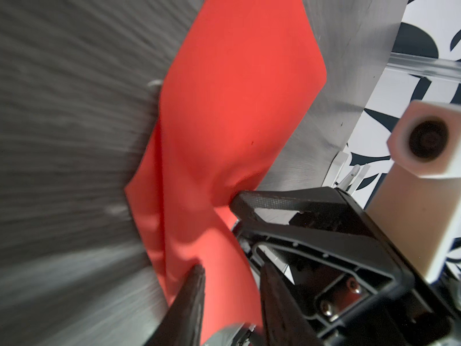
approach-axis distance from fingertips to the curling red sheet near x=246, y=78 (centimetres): 2.4
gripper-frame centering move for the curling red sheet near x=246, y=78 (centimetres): 0.8 to the right, 8.2 up
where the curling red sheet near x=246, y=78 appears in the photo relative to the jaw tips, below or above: above
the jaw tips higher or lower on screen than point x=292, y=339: higher
